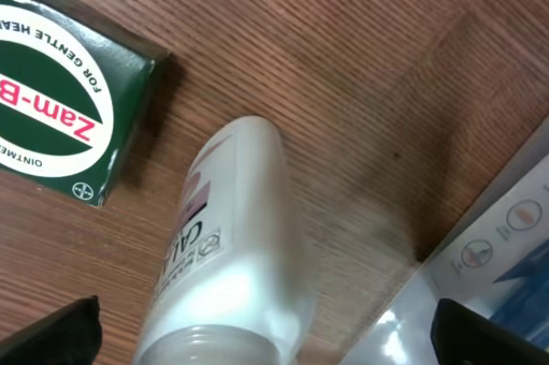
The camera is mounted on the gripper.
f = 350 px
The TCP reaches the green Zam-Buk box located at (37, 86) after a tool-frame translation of 2.9 inches left, 2.1 inches up and 1.7 inches forward.
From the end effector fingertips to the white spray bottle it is 1.2 inches.
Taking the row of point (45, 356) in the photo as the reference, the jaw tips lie above it.
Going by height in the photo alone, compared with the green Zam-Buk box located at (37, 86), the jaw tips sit lower.
